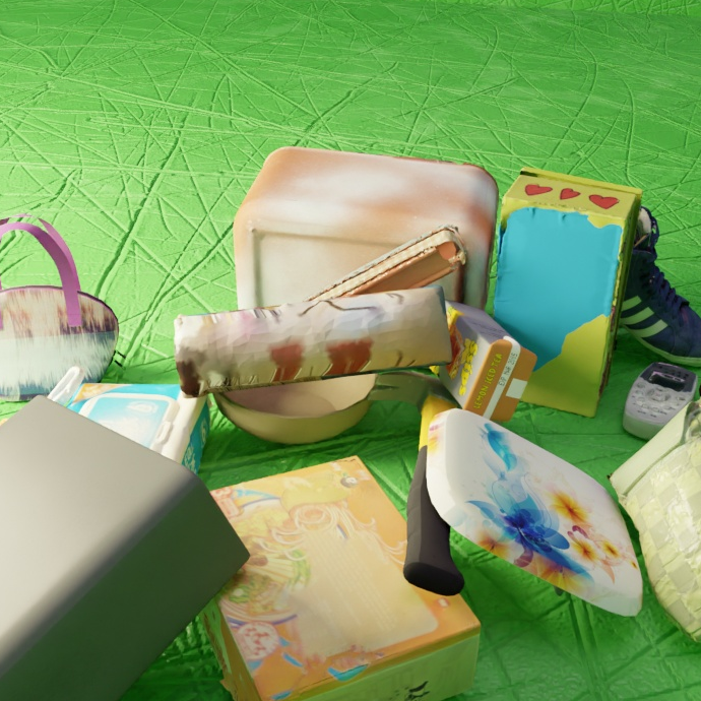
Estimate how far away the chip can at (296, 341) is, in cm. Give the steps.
Opposite edges: (175, 357), (448, 325)
Real size across the view ≈ 23.5 cm
Size in pixels = √((448 - 175)² + (357 - 325)²) = 275 px
Focal length ≈ 930 px
Distance = focal length × real size / size in pixels = 930 × 23.5 / 275 = 79.5 cm
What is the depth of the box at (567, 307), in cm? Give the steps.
Opposite edges: (578, 177), (535, 405)
Real size across the view ≈ 22.4 cm
Size in pixels = √((578 - 535)² + (405 - 177)²) = 232 px
Distance = focal length × real size / size in pixels = 930 × 22.4 / 232 = 89.8 cm
